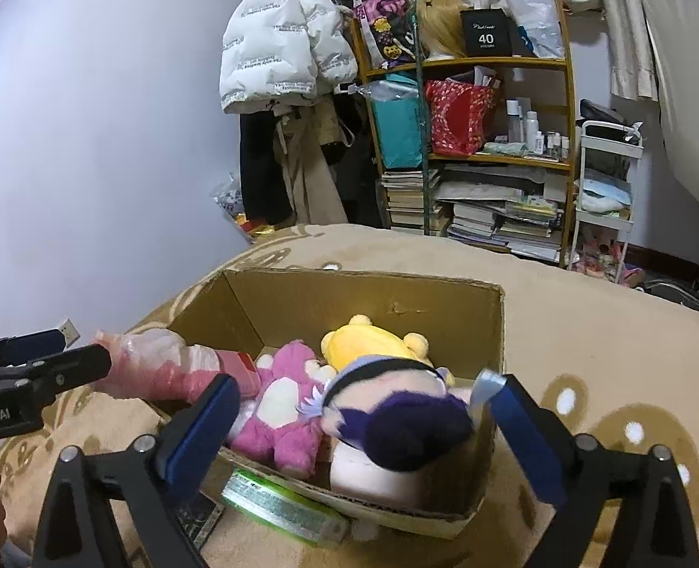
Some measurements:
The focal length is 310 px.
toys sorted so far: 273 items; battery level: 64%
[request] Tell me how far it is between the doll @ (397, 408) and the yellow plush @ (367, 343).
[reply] around 3.9 in
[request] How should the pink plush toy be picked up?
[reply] Gently, around its body
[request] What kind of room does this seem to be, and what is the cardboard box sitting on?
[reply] It looks like a bedroom, with the box on a beige patterned blanket.
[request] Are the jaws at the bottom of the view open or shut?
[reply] The gripper is open, with its jaws spread wide apart.
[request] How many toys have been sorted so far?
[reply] 273 items
